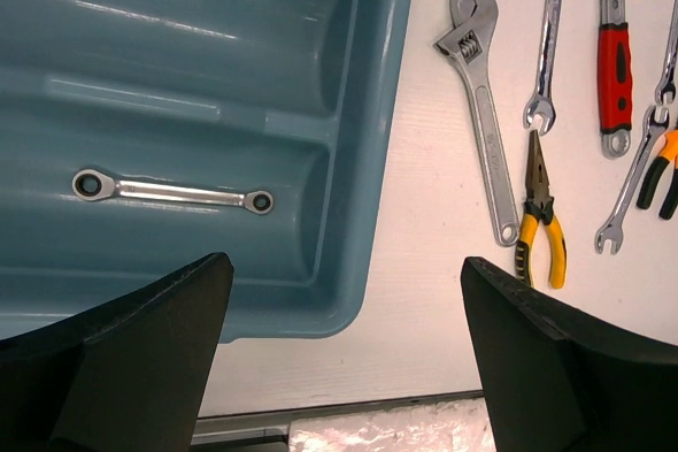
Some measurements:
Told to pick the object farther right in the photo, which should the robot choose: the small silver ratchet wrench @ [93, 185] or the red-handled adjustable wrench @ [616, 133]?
The red-handled adjustable wrench
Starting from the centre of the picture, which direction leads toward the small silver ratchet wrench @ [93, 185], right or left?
Left
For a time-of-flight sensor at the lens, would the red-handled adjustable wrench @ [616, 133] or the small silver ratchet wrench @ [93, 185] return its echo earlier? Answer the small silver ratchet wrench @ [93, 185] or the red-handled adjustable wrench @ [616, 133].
The small silver ratchet wrench
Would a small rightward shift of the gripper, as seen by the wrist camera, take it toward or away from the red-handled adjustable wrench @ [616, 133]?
Toward
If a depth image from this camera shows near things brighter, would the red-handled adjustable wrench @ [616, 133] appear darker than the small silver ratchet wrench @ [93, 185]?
Yes
